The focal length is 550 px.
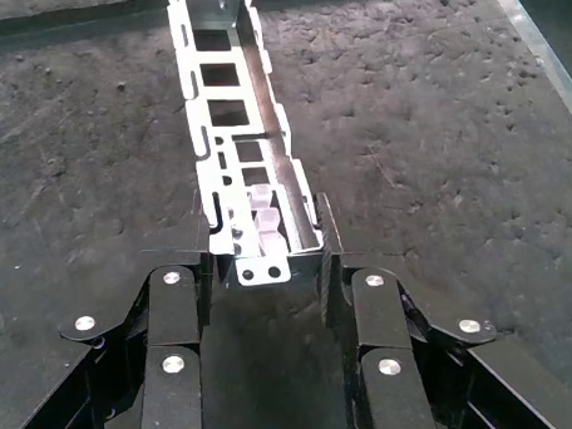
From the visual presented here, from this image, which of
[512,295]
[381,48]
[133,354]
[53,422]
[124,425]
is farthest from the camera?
[381,48]

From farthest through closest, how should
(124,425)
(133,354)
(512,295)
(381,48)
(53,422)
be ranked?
(381,48), (512,295), (124,425), (133,354), (53,422)

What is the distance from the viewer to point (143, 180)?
19.0cm

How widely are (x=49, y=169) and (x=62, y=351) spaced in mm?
114

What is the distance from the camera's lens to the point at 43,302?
16.6 centimetres

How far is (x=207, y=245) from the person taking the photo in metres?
0.13

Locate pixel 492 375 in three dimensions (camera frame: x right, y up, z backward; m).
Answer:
(0.034, -0.026, -0.094)

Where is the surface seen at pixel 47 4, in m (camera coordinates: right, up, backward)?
(-0.099, 0.087, -0.216)

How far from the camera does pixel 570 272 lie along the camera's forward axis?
0.640ft

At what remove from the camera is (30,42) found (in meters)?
0.21

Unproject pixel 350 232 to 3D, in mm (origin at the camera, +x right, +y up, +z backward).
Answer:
(22, -6, -191)

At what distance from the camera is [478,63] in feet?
0.77

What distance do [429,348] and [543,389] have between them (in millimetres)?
22

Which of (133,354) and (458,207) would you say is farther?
(458,207)

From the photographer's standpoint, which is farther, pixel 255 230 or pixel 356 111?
pixel 356 111

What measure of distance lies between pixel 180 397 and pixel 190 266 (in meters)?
0.04

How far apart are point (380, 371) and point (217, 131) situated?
9.4 centimetres

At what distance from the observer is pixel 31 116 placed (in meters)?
0.20

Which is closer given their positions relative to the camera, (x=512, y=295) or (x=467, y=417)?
(x=467, y=417)

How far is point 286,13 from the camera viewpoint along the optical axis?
236 millimetres

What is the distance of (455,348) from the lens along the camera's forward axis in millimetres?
102

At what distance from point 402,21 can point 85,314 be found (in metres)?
0.20

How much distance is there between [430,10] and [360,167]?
0.304 feet
